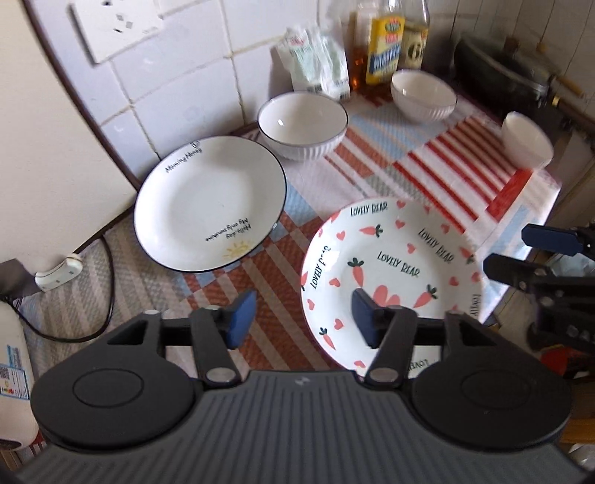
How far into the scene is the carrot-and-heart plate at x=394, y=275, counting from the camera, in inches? 11.3
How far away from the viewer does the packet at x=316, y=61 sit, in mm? 374
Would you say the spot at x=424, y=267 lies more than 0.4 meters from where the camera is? No
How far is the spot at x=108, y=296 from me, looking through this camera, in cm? 28.8
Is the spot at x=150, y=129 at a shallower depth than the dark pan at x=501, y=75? Yes
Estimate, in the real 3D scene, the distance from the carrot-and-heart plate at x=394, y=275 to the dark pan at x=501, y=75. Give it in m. 0.494
